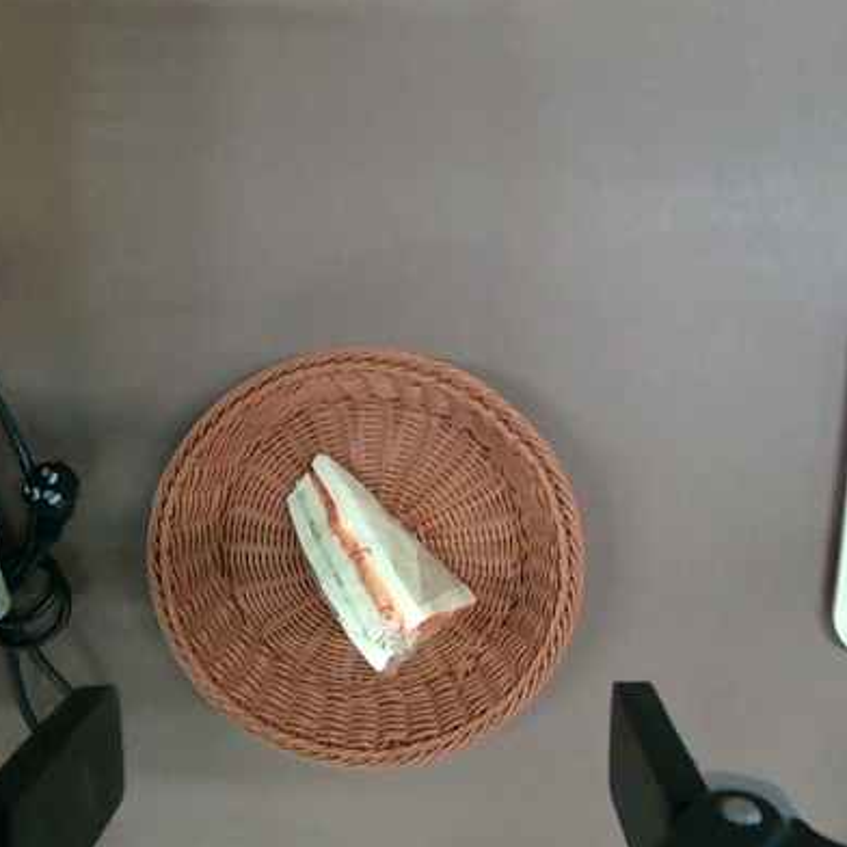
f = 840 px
- The left gripper takes the sandwich and the right gripper takes the basket seen at x=433, y=441, both held across their width. Which gripper is closed further, left arm or right arm?
= left arm
- With only a small cloth at hand, which would be harder to cover completely, the sandwich or the basket seen at x=433, y=441?
= the basket
